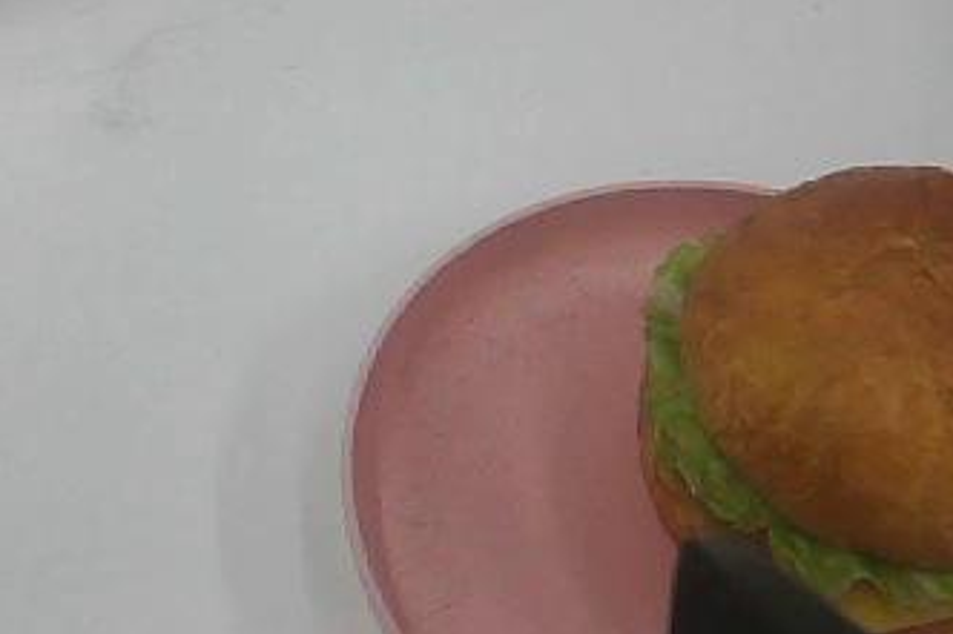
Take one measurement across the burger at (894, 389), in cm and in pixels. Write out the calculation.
Actual size ≈ 10.9 cm
Opposite edges: (894, 167), (894, 629)
Apparent size = 629 - 167 = 462 px
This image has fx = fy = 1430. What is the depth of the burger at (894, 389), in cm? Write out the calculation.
Depth = focal length · actual size / apparent size = 1430 · 10.9 / 462 = 33.7 cm
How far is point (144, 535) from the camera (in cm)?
38.9
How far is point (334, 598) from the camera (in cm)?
37.5
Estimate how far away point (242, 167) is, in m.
0.477
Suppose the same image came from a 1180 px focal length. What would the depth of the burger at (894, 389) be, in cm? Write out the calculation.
Depth = focal length · actual size / apparent size = 1180 · 10.9 / 462 = 27.8 cm
